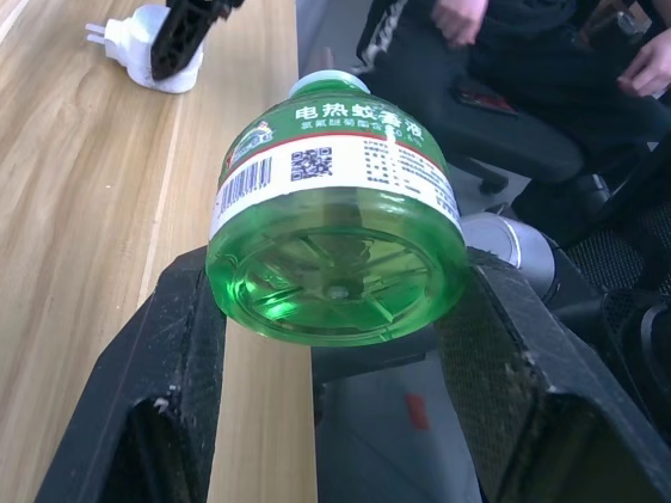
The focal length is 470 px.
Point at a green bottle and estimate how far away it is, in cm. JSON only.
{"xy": [338, 249], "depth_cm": 7.2}
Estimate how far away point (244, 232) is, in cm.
7.1
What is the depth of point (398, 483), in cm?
81.1
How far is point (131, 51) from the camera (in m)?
0.34
